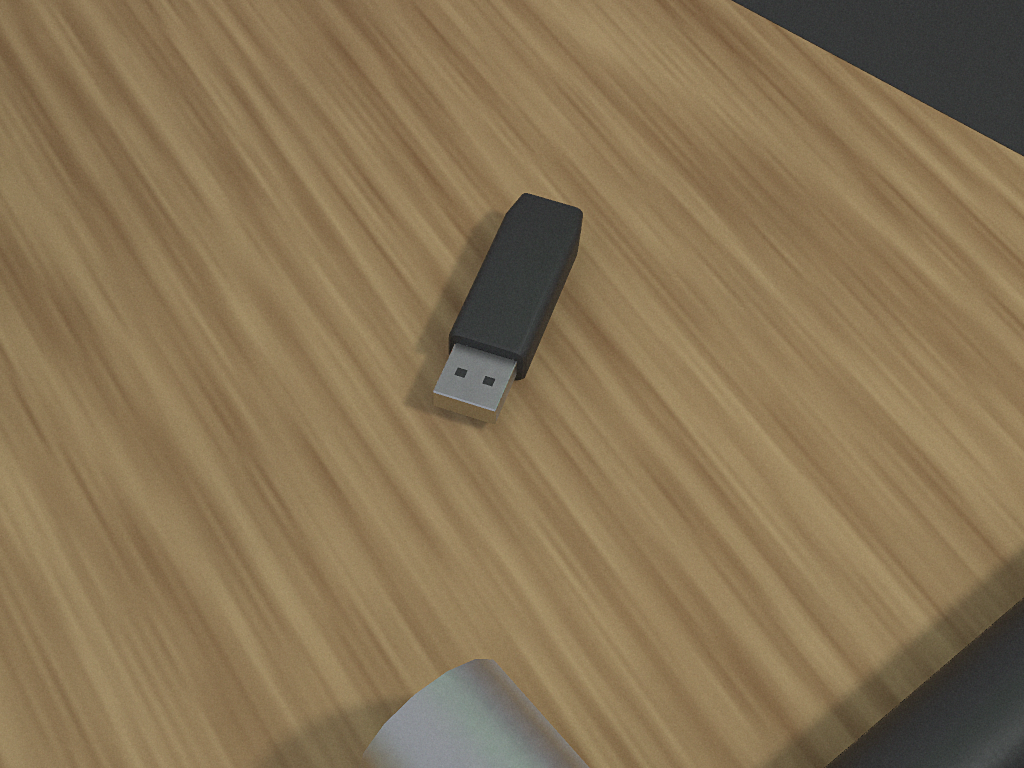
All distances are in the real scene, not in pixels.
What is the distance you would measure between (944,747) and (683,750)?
4.3 cm

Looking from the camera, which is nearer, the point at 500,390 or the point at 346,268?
the point at 500,390

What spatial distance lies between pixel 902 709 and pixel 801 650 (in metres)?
0.03

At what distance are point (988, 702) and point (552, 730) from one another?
6.4 cm

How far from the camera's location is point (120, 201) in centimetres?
32.1

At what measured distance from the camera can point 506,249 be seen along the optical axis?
30.7 centimetres

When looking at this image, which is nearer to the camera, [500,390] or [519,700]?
[519,700]

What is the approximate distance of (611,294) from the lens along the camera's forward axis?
314 mm

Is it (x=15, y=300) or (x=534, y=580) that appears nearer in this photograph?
(x=534, y=580)

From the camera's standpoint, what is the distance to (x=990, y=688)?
0.24 m

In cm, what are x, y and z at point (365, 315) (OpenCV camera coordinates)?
(-2.8, -1.3, 30.8)

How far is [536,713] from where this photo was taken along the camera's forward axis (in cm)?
24.0

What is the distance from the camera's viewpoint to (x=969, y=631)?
274mm

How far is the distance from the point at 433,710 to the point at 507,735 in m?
0.01

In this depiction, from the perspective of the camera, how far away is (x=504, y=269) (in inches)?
11.98

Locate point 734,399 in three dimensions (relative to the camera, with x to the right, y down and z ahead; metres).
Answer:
(0.041, 0.003, 0.300)

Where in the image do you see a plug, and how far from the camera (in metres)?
(508, 306), 0.299 metres

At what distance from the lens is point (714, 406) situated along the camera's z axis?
0.982 ft
